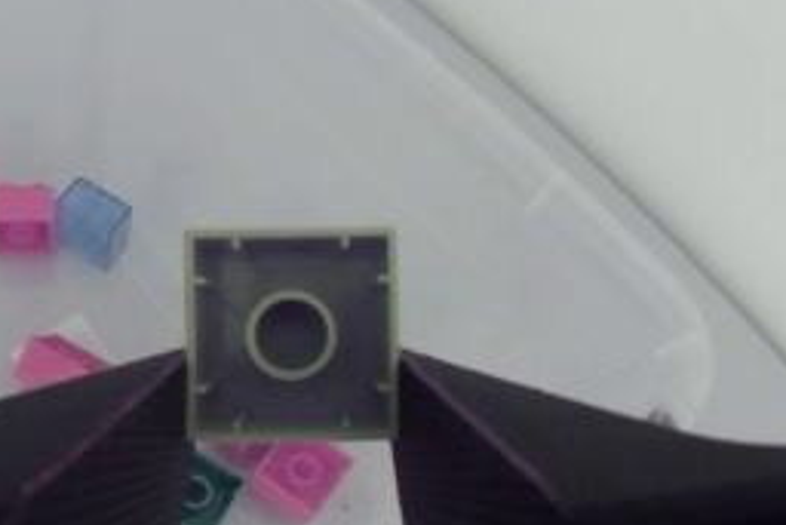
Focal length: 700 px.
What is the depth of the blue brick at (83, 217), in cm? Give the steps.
True span ~ 3.6 cm
Edge pixels: (60, 204), (127, 242)
Span in pixels = sqrt((127 - 60)**2 + (242 - 204)**2) = 77 px
Depth = focal length * true span / span in pixels = 700 * 3.6 / 77 = 32.7 cm
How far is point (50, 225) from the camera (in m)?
0.31
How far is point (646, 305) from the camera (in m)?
0.18
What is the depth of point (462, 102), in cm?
19.9
